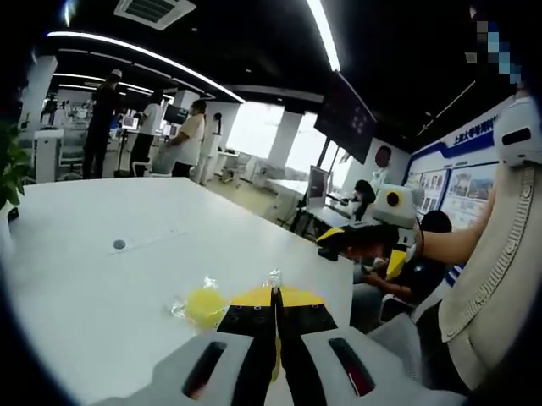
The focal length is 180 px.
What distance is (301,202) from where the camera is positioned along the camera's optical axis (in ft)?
3.703

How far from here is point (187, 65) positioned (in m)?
2.932

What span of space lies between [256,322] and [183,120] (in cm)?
402.2

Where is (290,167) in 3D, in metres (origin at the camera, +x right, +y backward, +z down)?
(0.472, -5.093, -1.005)

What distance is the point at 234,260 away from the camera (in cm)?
51.3

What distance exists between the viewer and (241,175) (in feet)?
16.913

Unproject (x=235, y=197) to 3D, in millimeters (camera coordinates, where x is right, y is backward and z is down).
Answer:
(-837, -3834, -115)

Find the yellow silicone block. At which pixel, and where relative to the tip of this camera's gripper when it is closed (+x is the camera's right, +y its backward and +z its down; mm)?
(204, 305), offset (-127, -151, 141)

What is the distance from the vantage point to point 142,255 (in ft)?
1.170

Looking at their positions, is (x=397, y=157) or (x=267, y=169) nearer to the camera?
(x=397, y=157)

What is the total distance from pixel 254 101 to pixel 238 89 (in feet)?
3.362

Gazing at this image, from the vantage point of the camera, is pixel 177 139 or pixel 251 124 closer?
pixel 177 139

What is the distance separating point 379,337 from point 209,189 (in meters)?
3.889

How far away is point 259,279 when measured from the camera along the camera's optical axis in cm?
46.8

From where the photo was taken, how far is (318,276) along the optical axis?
57.1cm

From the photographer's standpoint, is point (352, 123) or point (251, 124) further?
point (251, 124)

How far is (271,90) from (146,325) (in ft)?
16.487

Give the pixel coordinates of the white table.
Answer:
(102, 279)

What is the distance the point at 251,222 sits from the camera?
32.86 inches
